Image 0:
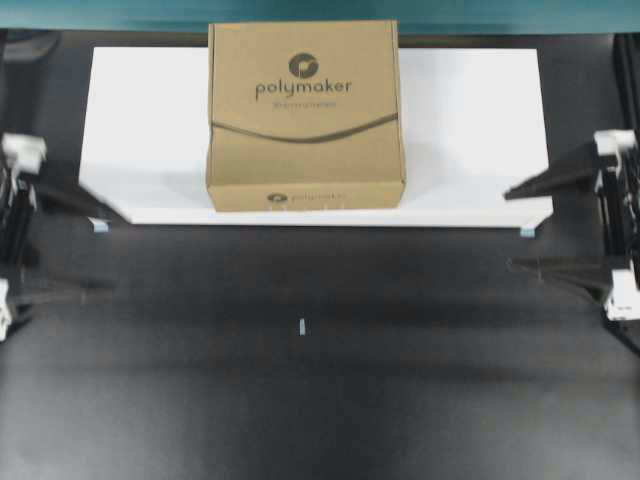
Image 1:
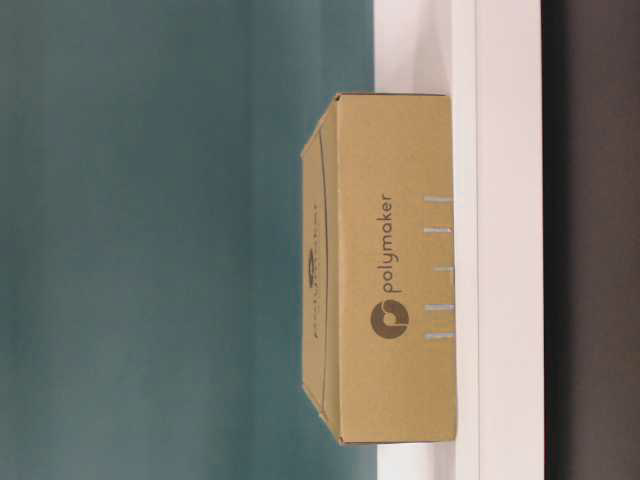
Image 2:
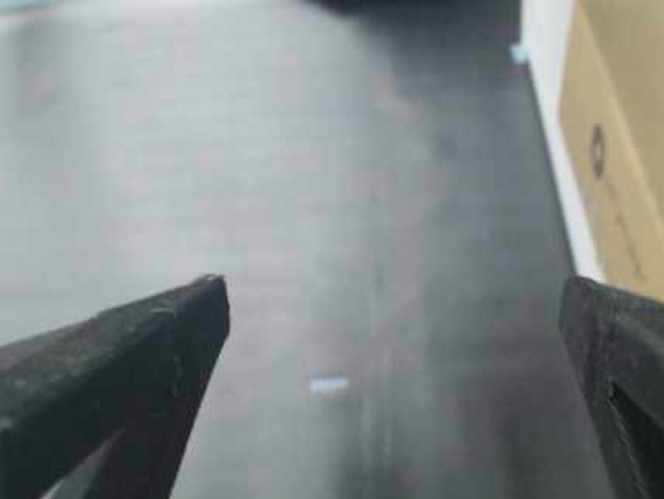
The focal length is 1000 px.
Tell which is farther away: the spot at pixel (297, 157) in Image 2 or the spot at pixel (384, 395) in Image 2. That's the spot at pixel (297, 157) in Image 2.
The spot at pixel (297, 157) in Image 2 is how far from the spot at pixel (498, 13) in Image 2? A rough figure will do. It's about 196 mm.
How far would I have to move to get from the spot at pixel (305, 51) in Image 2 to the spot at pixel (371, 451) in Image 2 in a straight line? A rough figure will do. Roughly 322 mm.
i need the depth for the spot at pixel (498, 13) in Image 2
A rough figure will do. The depth is 690 mm.
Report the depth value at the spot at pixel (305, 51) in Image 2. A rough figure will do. Maybe 678 mm.
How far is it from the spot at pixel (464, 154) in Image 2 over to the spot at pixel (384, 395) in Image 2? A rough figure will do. Roughly 179 mm in a straight line.
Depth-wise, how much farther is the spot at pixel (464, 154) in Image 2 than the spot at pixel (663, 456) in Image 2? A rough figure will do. Close to 464 mm.
